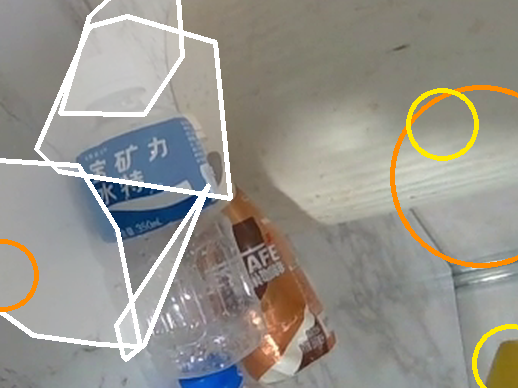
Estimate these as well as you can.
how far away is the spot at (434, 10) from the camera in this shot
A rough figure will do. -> About 321 mm
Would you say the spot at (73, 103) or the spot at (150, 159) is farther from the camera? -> The spot at (73, 103)
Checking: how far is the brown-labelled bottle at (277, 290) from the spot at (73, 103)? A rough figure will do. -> About 154 mm
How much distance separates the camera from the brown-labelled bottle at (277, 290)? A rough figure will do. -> About 339 mm
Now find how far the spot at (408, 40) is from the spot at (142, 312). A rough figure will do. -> About 200 mm
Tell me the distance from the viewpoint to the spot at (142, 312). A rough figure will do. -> About 291 mm
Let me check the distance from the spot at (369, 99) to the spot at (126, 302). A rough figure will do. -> About 177 mm
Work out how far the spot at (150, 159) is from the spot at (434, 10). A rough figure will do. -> About 169 mm
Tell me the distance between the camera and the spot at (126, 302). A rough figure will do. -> About 299 mm
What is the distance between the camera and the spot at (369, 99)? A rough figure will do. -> About 351 mm
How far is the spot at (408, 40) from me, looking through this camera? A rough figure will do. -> About 330 mm
